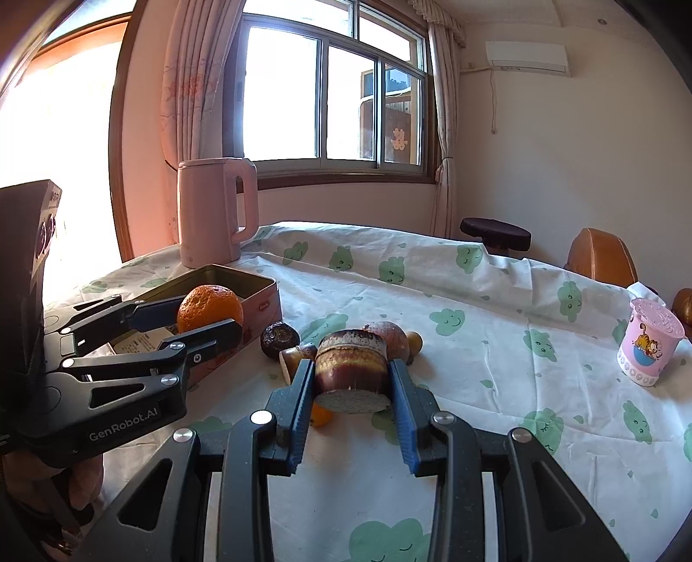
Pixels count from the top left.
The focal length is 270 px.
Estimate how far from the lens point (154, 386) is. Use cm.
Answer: 7.8 centimetres
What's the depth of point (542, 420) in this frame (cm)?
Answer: 15.5 centimetres
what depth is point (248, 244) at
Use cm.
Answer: 55.6 centimetres
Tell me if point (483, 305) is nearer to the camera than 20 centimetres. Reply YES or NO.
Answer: NO
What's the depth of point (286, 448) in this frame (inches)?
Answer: 2.6 inches
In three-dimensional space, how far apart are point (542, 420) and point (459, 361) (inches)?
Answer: 4.2 inches
